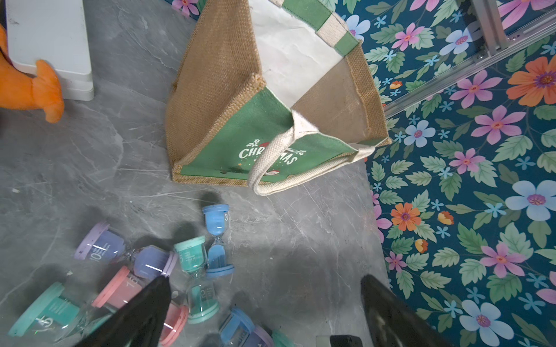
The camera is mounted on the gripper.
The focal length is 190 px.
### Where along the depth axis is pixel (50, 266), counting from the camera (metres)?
0.201 metres

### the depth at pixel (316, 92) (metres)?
0.400 metres

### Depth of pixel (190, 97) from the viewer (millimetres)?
219 millimetres

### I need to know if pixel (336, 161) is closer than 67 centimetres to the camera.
Yes

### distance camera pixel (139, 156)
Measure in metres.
0.286 metres

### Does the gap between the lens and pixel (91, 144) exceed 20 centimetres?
Yes

